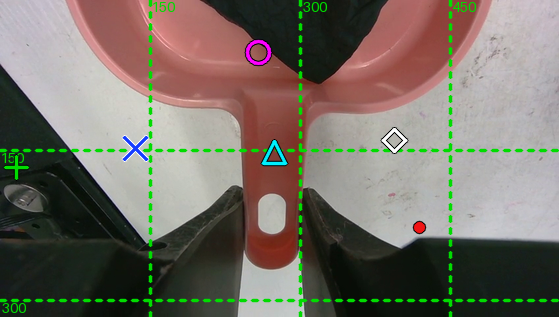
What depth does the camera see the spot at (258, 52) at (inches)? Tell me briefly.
Estimated at 5.2 in.
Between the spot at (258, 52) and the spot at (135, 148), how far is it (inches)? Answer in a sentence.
It's about 4.6 in.
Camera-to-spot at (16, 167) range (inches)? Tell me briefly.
Close to 8.1 in.
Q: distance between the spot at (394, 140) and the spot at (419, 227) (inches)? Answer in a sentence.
I get 3.9 in.
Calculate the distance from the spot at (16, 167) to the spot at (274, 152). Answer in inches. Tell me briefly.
Just about 8.2 in.
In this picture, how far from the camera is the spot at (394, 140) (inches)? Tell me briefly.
About 7.4 in.
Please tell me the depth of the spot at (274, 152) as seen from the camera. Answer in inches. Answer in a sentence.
It's 4.7 in away.
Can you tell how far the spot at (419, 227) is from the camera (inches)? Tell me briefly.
Depth: 9.5 in.
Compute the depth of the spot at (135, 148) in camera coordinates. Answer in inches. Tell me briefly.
Around 7.7 in.
